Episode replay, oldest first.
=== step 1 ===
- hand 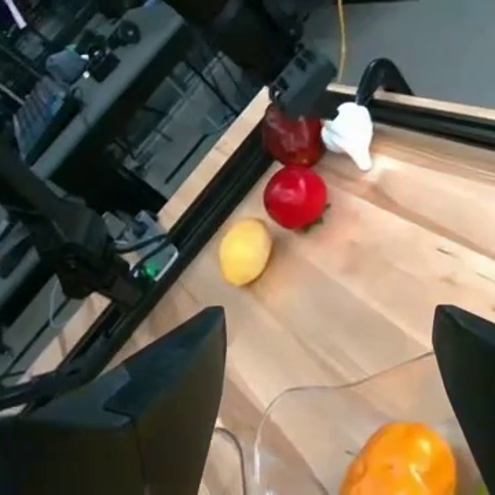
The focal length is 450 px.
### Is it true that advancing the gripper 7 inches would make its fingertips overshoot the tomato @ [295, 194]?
no

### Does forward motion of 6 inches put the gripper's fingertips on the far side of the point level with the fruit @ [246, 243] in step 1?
no

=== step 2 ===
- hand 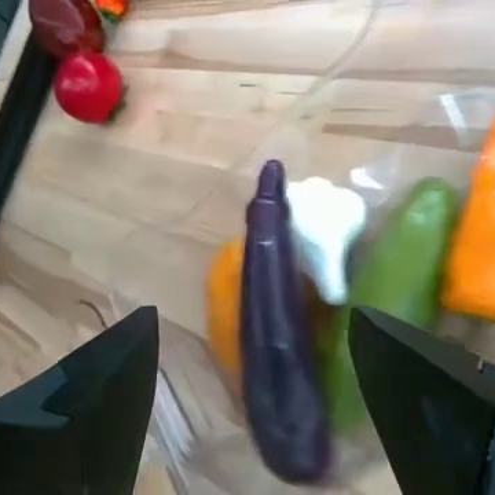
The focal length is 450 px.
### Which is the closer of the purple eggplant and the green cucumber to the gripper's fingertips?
the purple eggplant

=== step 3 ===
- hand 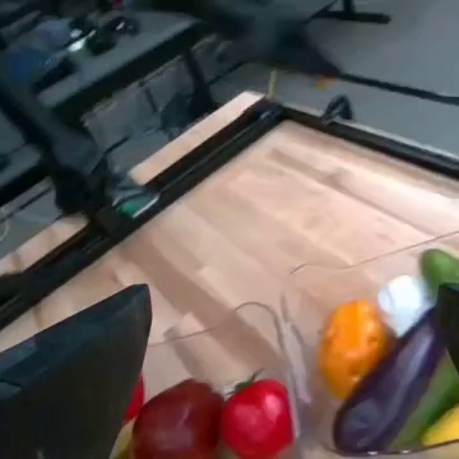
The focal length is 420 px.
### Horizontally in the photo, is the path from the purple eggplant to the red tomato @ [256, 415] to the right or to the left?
left

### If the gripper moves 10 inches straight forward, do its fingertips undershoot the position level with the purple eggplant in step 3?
no

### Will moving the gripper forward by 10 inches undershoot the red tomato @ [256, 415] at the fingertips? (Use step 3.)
no

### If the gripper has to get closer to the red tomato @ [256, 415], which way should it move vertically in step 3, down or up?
down

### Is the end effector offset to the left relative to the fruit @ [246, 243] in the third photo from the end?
no

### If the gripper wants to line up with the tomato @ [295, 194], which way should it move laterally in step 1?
left

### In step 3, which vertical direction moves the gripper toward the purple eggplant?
down

